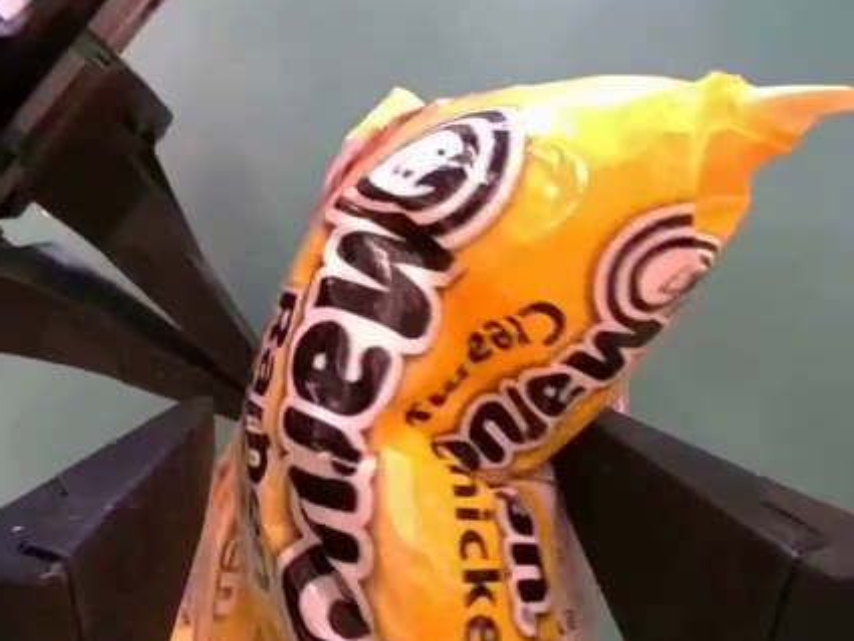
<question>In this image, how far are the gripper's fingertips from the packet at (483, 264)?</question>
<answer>Around 0.039m, I'd say.</answer>
